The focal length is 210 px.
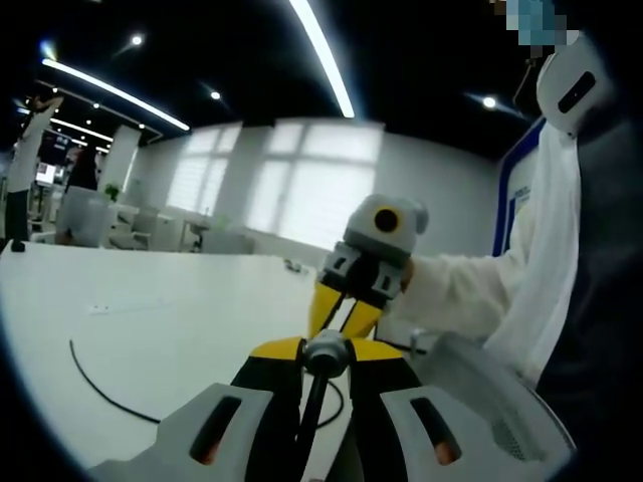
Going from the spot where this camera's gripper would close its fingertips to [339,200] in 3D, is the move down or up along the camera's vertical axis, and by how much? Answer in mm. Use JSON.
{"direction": "up", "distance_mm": 556}

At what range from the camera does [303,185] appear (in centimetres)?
261.2

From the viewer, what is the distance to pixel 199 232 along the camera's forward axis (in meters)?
2.63

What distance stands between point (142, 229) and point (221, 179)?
58.16 inches

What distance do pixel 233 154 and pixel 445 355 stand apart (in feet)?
11.54

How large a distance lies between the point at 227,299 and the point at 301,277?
0.82 m

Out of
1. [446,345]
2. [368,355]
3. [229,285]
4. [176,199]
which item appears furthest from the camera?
[176,199]

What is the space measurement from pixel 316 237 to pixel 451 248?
1.61 meters

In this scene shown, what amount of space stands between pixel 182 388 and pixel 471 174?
2983 millimetres

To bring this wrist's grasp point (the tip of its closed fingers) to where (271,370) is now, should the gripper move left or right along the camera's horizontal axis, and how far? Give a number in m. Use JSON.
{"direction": "left", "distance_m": 0.025}

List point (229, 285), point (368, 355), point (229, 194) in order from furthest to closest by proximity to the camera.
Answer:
point (229, 194) > point (229, 285) > point (368, 355)

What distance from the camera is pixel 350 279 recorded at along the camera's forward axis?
0.21m

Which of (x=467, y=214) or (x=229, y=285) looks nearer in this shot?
(x=229, y=285)

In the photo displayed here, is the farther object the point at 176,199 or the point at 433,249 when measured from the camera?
the point at 176,199

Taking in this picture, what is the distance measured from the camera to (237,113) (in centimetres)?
282.8

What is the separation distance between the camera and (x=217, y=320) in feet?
1.73

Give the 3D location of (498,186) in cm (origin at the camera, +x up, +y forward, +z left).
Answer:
(71.4, 196.7, -222.8)

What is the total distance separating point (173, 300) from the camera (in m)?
0.53

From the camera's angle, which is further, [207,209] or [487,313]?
[207,209]

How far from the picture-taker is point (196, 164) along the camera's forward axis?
316.5cm

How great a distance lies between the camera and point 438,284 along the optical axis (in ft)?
0.85

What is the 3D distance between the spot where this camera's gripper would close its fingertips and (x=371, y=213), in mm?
144

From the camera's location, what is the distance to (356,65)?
1680 mm

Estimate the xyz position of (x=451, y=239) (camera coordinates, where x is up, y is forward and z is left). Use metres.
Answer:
(0.030, 2.135, -1.461)

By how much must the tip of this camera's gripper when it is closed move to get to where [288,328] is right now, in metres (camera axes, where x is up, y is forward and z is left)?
(-0.217, 0.512, 0.117)

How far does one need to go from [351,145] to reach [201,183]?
2516mm

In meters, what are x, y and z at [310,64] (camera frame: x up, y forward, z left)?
(2.024, 1.794, 0.156)
